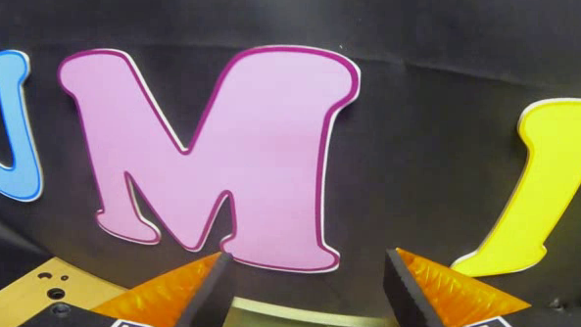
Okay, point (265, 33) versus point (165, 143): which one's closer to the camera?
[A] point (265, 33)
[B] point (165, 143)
A
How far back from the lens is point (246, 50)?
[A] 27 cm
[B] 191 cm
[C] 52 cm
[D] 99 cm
A
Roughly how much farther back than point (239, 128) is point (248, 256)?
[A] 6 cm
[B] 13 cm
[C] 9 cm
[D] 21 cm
C
